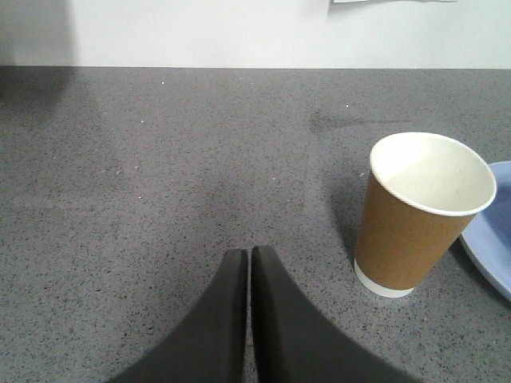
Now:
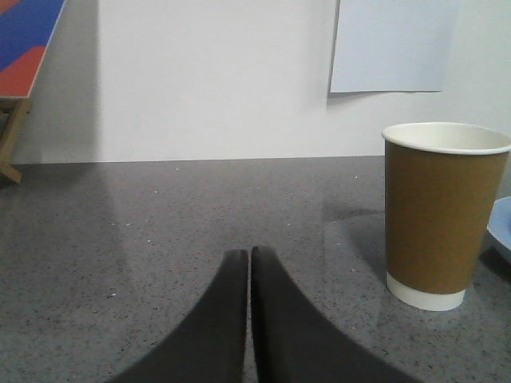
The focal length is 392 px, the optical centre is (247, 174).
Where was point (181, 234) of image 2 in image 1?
[170, 190]
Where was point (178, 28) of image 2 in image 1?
out of view
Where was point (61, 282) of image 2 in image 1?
[63, 252]
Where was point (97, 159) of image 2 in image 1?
[76, 61]
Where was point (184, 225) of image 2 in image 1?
[173, 176]
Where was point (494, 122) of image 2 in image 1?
[504, 40]
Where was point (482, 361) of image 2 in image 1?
[416, 355]
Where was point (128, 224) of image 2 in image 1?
[117, 172]
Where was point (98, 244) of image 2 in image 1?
[91, 200]
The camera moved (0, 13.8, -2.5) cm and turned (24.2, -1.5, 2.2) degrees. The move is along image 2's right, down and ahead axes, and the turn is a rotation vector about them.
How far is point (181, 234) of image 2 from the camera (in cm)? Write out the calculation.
Same point in image 1: (170, 190)
Lens distortion: small
Corrected for the turn = (170, 190) rotated by (-24.2, 1.5, -2.2) degrees = (177, 372)
Disparity in y = 372 - 234 = 138 px
Pixels from centre = 372 - 174 = 198 px
Depth = (focal length * move down - pixels from centre * move ahead) / disparity = (392 * 13.8 - 198 * (-2.5)) / 138 = (5409.6 - (-495)) / 138 = 5904.6 / 138 = 42.8 cm
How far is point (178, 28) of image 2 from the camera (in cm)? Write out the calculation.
Same point in image 1: out of view, so can't triangulate
Estimated depth: about 63.1 cm
